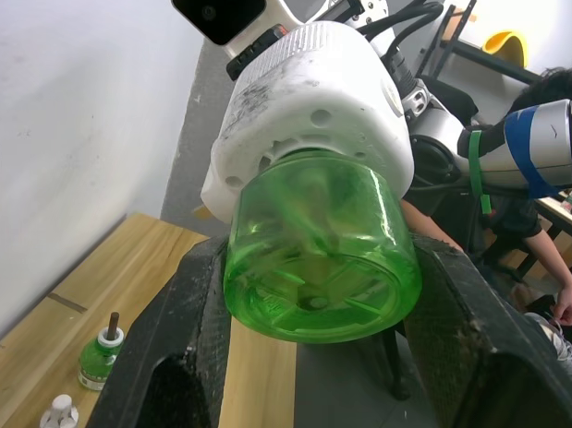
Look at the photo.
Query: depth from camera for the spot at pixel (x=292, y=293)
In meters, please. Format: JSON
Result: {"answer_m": 0.082}
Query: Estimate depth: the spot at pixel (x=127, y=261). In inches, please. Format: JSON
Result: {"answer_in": 18.5}
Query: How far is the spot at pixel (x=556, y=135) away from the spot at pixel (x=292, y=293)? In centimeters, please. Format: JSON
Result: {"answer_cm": 27.3}
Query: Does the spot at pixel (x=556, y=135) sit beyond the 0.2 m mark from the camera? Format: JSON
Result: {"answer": true}
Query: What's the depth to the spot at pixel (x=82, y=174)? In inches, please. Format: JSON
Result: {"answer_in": 16.3}
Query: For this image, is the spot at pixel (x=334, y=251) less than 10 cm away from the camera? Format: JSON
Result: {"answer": true}
